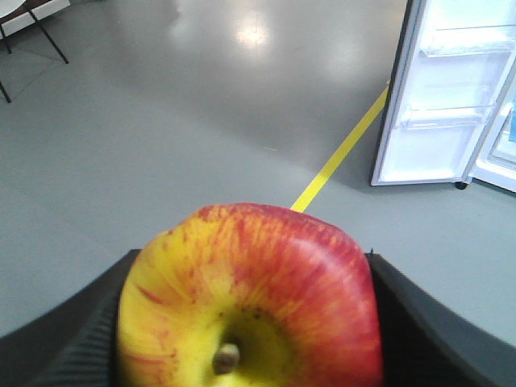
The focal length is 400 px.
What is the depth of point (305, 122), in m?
2.06
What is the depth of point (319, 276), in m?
0.09
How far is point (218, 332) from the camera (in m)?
0.09
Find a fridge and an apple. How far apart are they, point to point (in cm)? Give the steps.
Fridge: at (448, 121), depth ≈ 137.4 cm
Apple: at (253, 294), depth ≈ 9.2 cm
Offset in the image plane ≈ 69.7 cm
Depth offset = 137.4 − 9.2 = 128.2 cm
Distance = √(offset in the image plane² + depth offset²) = √(69.7² + 128.2²) = 145.9 cm
